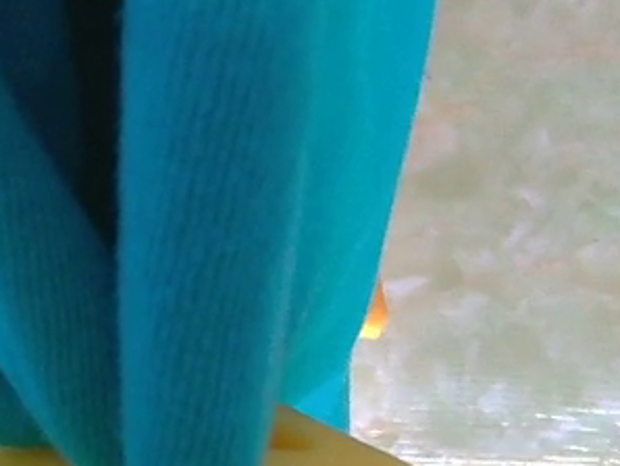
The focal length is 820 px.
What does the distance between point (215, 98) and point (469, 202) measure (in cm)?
29.4

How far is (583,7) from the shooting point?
1.080 ft

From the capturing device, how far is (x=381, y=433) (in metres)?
0.354

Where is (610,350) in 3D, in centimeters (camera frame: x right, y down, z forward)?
(11.9, 4.6, 35.9)

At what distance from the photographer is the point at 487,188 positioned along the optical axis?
1.112 ft

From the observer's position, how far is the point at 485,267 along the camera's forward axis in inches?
13.61

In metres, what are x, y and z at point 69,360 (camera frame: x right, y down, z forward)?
(-0.019, 0.010, 0.064)

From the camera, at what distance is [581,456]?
0.367 metres

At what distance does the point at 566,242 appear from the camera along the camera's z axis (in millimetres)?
348

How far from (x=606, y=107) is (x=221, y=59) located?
1.025 feet

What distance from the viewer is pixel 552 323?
13.93 inches

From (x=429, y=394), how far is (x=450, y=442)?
2.2cm

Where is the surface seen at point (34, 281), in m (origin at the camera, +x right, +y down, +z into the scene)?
(-0.022, 0.004, 0.063)

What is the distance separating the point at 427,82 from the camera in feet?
1.072

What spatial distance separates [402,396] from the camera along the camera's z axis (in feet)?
1.155

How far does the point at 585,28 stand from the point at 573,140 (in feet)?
0.145
